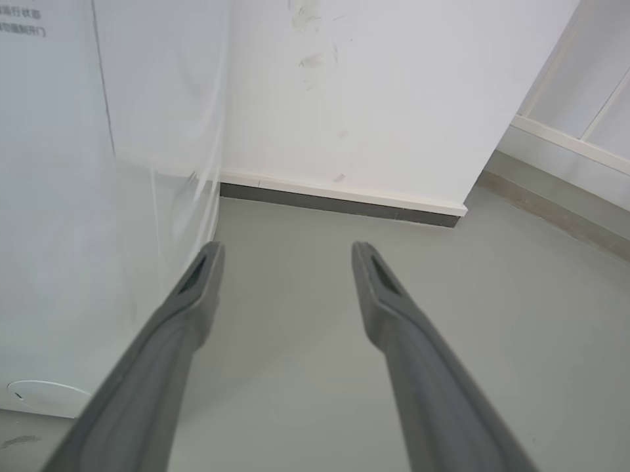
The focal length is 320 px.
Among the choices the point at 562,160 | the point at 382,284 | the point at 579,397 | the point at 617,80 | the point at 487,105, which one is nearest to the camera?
the point at 382,284

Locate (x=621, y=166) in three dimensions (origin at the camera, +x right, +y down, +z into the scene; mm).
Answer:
(1065, -243, 1183)

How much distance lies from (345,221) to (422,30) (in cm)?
46.8

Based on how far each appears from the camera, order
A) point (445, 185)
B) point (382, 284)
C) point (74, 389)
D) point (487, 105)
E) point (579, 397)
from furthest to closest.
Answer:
point (445, 185) → point (487, 105) → point (579, 397) → point (74, 389) → point (382, 284)

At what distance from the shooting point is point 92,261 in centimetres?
20.7

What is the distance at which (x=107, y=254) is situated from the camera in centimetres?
20.4

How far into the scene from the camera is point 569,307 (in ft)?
2.711

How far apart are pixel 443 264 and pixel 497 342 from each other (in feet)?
0.729

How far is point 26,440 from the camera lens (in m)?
0.369

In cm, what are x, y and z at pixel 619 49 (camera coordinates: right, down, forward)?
(98.6, -60.3, 107.7)

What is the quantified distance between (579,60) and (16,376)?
5.458 feet

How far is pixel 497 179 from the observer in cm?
124.9

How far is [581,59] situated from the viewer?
1146 mm

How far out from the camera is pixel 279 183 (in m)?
0.867

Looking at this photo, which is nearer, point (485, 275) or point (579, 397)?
point (579, 397)

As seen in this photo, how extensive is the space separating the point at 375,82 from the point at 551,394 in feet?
2.330

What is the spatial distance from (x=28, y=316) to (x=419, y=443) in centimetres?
31.2

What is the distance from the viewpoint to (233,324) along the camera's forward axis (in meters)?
0.583

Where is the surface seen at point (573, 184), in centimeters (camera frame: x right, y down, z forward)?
(99.6, -19.9, 131.8)

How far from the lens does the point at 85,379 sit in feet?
1.032

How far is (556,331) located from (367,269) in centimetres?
85.5

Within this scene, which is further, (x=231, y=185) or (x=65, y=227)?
(x=231, y=185)

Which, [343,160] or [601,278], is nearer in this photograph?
[343,160]
